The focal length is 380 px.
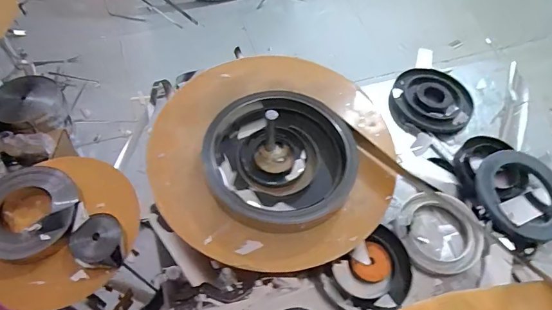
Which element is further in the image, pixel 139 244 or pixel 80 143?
pixel 80 143

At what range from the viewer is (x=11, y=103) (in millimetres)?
1387

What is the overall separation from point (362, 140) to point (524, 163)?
0.897 ft

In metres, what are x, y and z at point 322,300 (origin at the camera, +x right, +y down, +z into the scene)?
(0.069, 0.214, 0.566)

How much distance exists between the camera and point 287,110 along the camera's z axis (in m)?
0.627

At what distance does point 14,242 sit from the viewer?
84.8 cm

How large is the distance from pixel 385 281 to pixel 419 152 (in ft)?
0.829

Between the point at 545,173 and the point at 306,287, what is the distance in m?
0.430

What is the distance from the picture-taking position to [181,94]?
0.683m

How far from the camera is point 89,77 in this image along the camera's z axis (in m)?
1.685

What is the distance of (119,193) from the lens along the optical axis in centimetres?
104.6

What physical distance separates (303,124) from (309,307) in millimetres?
277

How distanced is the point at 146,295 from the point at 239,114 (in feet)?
3.011

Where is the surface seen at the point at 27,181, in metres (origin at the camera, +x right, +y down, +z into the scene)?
(-0.612, 0.064, 0.947)

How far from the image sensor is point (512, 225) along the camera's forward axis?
1.961ft

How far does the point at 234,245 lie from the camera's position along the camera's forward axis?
0.540 meters

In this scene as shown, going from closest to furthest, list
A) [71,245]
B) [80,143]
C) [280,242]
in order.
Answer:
[280,242] < [71,245] < [80,143]

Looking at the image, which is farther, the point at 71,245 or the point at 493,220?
the point at 71,245

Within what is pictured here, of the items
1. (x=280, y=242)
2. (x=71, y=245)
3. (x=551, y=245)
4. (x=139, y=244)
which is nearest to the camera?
(x=280, y=242)

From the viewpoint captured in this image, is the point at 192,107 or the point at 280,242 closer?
the point at 280,242

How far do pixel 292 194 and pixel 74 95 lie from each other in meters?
1.383

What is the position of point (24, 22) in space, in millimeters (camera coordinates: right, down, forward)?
(-1305, -687, 1997)

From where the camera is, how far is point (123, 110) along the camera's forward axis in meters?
1.626
